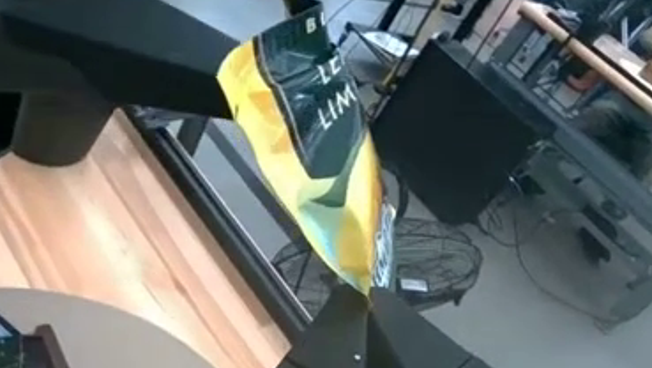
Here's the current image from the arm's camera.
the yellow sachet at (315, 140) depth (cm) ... 10.3
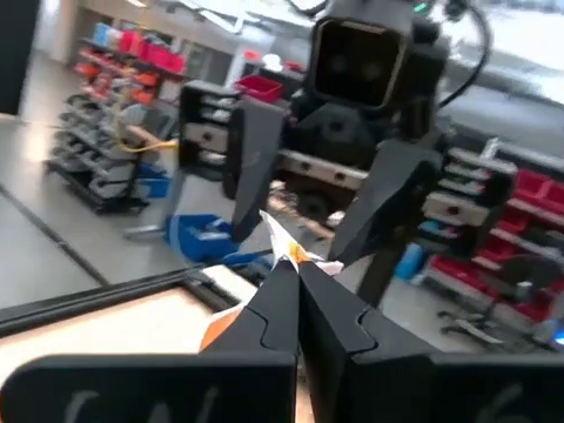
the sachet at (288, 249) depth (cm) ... 11.0
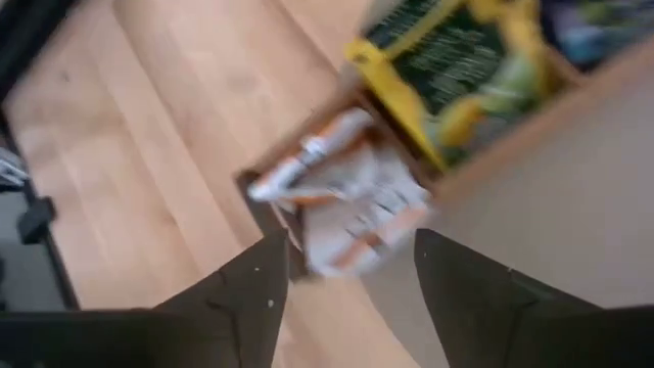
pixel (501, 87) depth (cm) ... 15.2
